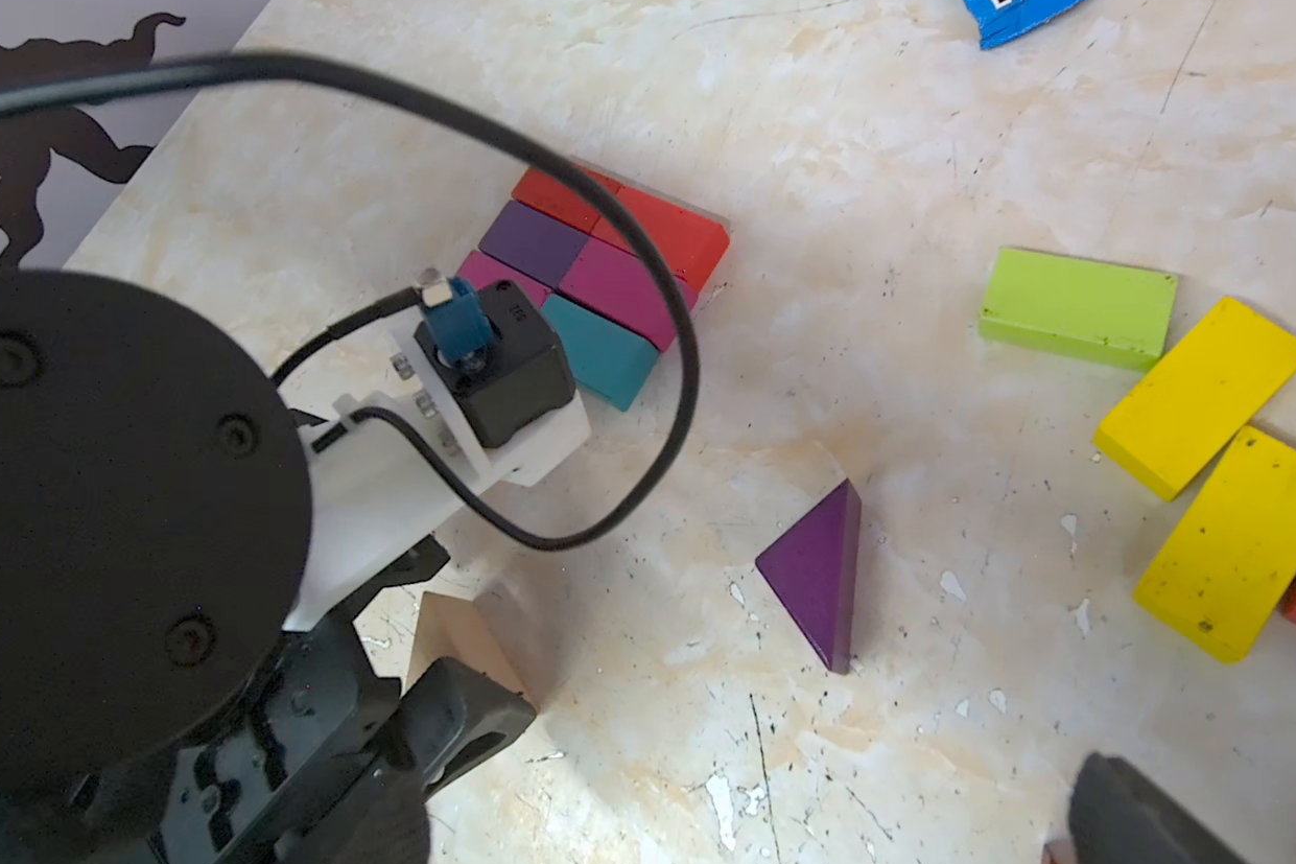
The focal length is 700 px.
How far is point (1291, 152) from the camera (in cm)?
25.9
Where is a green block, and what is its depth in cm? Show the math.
Position in the image: (1080, 307)
Edge pixels: (1067, 355), (1086, 259)
Span in the image = sqrt((1086 - 1067)^2 + (355 - 259)^2) = 98 px
Actual span ≈ 3.4 cm
Distance from the camera = focal length * actual span / span in the image = 700 * 3.4 / 98 = 24.3 cm
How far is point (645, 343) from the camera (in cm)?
30.3
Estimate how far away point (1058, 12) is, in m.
0.305
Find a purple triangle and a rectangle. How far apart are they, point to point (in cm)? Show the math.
Purple triangle: pixel (808, 560), depth ≈ 23.2 cm
Rectangle: pixel (1241, 355), depth ≈ 22.6 cm
Difference across the image ≈ 15.2 cm
Depth difference = 23.2 - 22.6 = 0.6 cm
Total distance = sqrt(difference across the image^2 + depth difference^2) = sqrt(15.2^2 + 0.6^2) = 15.2 cm
